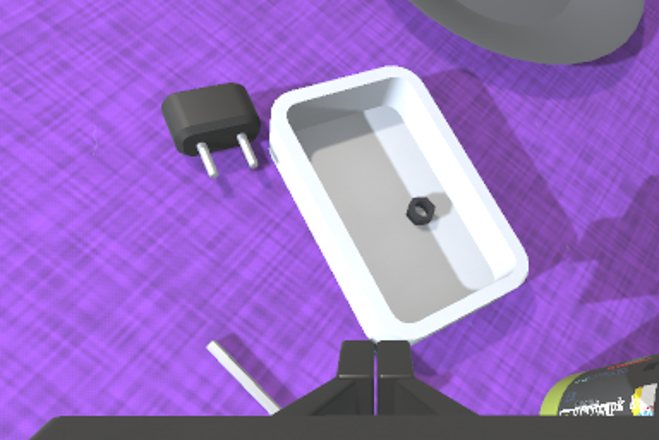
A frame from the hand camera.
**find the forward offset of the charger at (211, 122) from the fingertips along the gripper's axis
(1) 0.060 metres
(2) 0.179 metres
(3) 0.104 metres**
3

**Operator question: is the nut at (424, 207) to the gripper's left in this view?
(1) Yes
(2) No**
2

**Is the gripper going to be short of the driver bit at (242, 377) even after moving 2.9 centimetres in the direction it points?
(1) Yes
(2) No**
1

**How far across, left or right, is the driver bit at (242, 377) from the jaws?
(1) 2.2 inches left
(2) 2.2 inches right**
1

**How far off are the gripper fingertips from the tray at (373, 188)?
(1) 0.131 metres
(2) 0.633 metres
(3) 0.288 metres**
1

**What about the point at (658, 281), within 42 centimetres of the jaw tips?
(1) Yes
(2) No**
1

